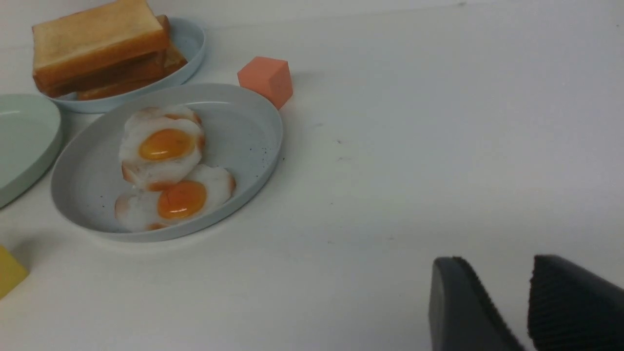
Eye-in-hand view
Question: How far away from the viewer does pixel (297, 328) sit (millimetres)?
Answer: approximately 258 mm

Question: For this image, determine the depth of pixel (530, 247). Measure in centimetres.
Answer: approximately 27.7 cm

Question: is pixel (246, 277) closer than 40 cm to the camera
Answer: yes

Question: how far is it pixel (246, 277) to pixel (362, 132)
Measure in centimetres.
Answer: approximately 16.2 cm

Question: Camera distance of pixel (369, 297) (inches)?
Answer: approximately 10.5 in

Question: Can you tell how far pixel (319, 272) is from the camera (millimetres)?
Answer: approximately 284 mm

